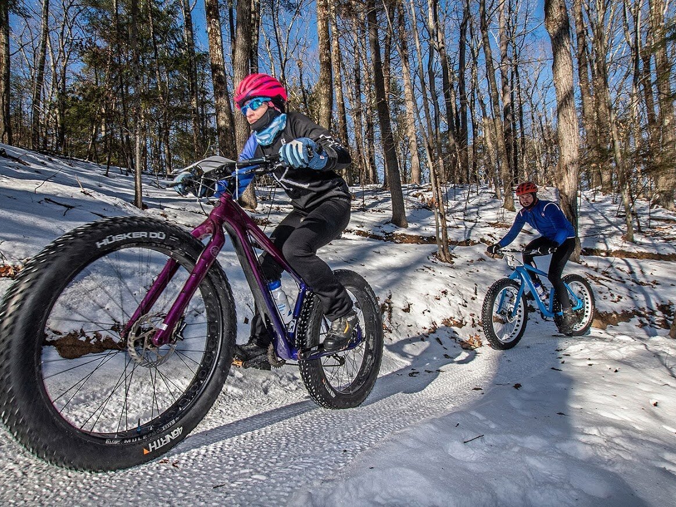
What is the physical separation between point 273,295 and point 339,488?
4.32 ft

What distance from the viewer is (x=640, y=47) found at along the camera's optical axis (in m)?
18.4

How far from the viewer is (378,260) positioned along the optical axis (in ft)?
22.8

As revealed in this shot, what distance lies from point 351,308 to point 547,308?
16.0 feet

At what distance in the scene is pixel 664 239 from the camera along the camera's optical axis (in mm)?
12718

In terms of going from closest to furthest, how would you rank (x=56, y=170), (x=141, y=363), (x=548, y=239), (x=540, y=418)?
1. (x=141, y=363)
2. (x=540, y=418)
3. (x=548, y=239)
4. (x=56, y=170)

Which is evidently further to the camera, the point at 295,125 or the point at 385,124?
the point at 385,124

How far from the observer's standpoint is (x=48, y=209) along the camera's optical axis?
4628mm

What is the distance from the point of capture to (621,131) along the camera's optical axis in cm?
1350

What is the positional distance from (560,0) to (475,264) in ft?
21.6

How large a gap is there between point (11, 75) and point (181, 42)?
1352 cm

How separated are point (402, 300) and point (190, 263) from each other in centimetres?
404

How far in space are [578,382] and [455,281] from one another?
368cm

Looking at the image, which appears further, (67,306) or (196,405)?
(67,306)

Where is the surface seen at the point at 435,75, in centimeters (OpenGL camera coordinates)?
(414, 763, -1603)

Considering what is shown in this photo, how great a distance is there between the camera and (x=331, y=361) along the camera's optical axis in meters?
3.07

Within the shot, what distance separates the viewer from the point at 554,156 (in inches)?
1095

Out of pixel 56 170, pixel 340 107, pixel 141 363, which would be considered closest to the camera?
pixel 141 363

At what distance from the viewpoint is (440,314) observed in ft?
18.4

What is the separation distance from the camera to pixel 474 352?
500 centimetres

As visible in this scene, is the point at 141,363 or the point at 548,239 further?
the point at 548,239

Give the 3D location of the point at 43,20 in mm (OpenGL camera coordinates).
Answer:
(-16494, 13048, -20112)

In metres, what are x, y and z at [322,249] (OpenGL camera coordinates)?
(-0.29, 0.07, -6.67)
